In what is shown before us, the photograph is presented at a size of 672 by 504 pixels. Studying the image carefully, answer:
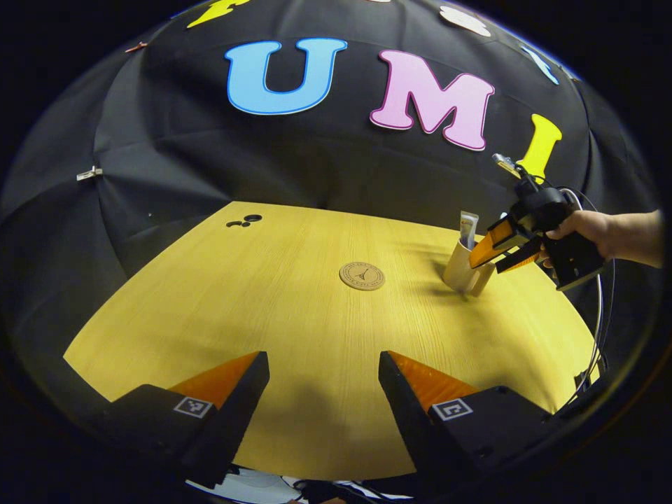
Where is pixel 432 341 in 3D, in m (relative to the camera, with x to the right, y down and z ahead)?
(0.148, 0.153, 0.295)

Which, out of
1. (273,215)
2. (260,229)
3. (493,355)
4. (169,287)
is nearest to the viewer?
(493,355)

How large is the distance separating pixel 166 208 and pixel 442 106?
0.888 m

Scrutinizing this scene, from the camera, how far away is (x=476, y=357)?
0.263 meters

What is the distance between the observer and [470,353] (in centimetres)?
27.1

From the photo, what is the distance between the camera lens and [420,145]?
52.8 centimetres

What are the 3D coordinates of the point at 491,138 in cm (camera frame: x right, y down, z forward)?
(47.4, -39.3, 47.1)

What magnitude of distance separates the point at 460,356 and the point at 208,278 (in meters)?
0.448

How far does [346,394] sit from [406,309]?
198mm

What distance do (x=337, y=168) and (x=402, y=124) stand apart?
235 millimetres

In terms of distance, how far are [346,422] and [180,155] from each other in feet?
2.580

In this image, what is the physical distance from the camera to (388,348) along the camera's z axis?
28.0 centimetres

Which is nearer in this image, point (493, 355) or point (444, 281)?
point (493, 355)

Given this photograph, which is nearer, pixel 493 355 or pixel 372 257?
pixel 493 355

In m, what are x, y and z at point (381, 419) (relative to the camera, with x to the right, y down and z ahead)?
(0.053, 0.212, 0.180)

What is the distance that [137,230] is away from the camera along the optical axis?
1.644 feet

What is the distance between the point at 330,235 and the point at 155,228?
22.70 inches

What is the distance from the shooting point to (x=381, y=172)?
1.964 feet

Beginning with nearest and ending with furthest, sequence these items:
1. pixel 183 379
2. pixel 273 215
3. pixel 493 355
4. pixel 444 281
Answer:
pixel 183 379
pixel 493 355
pixel 444 281
pixel 273 215

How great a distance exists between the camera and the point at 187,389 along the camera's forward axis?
7.5 centimetres

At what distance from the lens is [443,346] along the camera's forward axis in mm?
286

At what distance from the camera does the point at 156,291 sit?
0.293m

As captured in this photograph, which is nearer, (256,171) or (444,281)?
(444,281)
